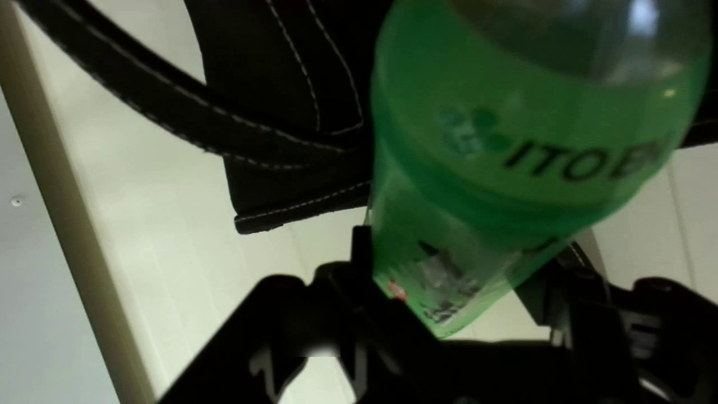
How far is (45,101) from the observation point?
57.4cm

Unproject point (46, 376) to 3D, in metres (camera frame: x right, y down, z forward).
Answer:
(-0.439, 0.242, 0.573)

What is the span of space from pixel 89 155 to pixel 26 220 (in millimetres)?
135

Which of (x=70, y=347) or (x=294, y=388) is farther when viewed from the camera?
(x=70, y=347)

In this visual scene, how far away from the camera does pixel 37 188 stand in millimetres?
594

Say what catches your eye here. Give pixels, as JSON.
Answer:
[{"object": "green bottle", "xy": [521, 152]}]

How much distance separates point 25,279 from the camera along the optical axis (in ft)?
1.87

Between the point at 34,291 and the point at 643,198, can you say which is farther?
the point at 34,291

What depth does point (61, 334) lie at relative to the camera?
591 mm

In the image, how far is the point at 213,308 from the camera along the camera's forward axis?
0.55 m

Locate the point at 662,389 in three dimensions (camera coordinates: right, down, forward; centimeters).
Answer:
(8.0, 4.9, 10.9)

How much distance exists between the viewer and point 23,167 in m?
0.59

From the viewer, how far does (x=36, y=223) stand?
0.59 m

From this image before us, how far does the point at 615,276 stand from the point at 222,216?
1.325ft

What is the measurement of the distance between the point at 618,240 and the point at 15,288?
0.72m

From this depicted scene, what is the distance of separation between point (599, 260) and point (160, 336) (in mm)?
589

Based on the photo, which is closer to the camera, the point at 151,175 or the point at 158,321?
the point at 151,175

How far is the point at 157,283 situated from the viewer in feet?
1.91
